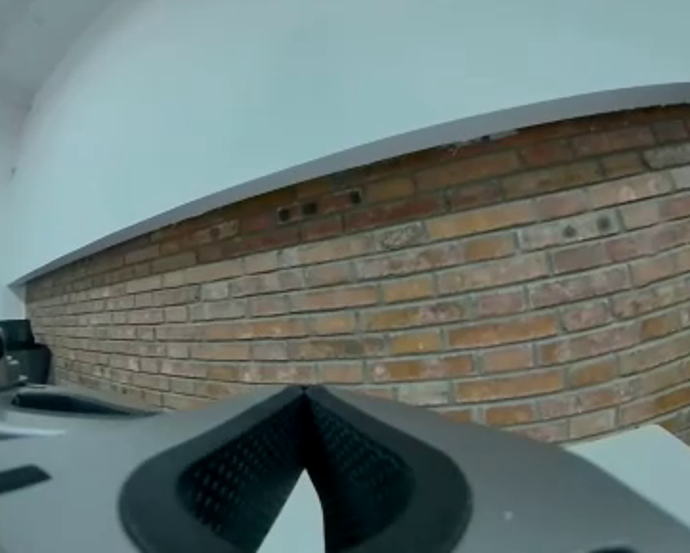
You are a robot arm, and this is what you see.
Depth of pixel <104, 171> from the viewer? From the lens, pixel <104, 171> is about 0.816 m away.
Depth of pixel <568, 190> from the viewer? From the lens, pixel <568, 190> is about 0.527 m away.
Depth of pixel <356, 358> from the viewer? From the lens, pixel <356, 358> is about 0.661 m away.
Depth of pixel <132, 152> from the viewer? From the lens, pixel <132, 152> is about 0.760 m away.
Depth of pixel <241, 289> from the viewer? From the lens, pixel <241, 289> is about 0.771 m away.
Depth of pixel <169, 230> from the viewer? From the lens, pixel <169, 230> is about 0.873 m away.
